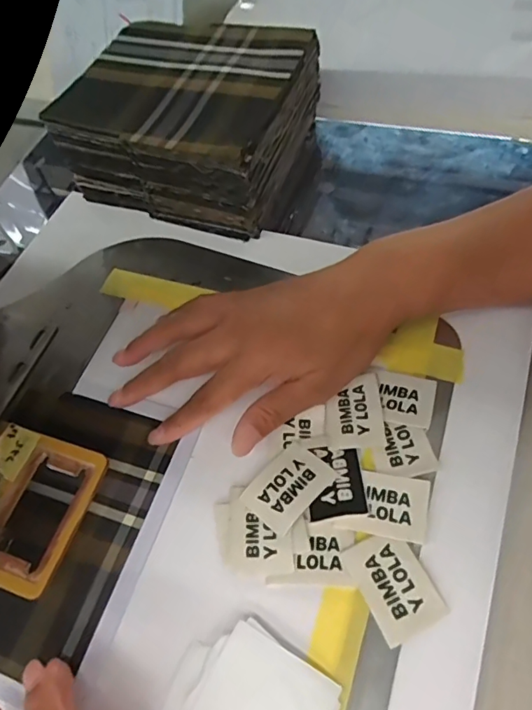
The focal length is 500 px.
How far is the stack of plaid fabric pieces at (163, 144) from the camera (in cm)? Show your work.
Edges: (39, 115), (315, 115)
Physical size ≈ 22.3 cm
Apparent size = 315 - 39 = 276 px
Distance = focal length · physical size / apparent size = 500 · 22.3 / 276 = 40.4 cm
